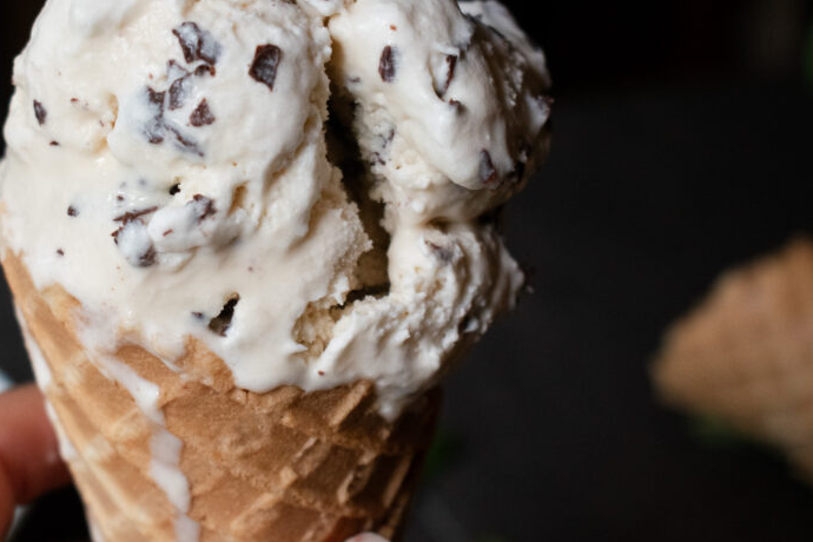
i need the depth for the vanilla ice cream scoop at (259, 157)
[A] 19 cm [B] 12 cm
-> [A]
